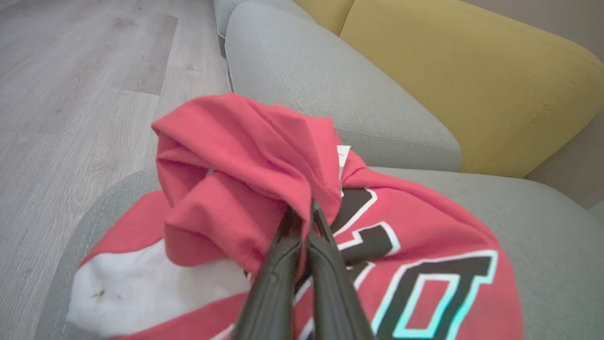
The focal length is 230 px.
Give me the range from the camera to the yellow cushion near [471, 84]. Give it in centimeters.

70.4 cm

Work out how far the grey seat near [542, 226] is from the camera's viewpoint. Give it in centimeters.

42.2 cm

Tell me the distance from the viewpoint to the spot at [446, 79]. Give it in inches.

30.6 in

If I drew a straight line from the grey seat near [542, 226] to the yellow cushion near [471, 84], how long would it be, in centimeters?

46.5 cm

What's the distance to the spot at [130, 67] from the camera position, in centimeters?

101.4 cm

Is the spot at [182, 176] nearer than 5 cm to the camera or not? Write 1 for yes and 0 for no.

0

